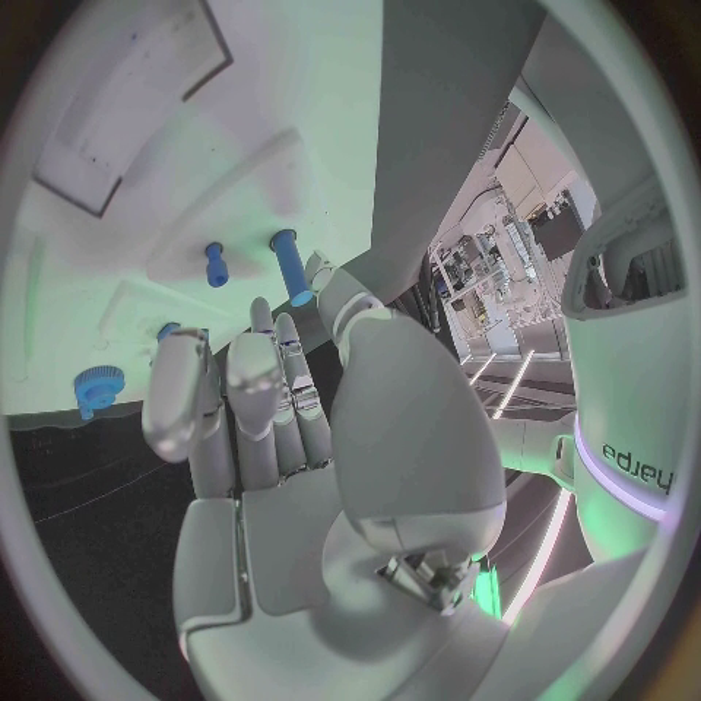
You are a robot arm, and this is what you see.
- the surface at (451, 301) farther than the surface at (343, 203) by (cm): 273
- range the shorter peg at (216, 263) to the surface at (320, 377) (cm): 59
- larger camera distance the surface at (250, 149) or the surface at (320, 377): surface at (320, 377)
- measured depth of the shorter peg at (216, 263) (cm): 10
- proximity winner the surface at (488, 257) vs the surface at (213, 219): surface at (213, 219)
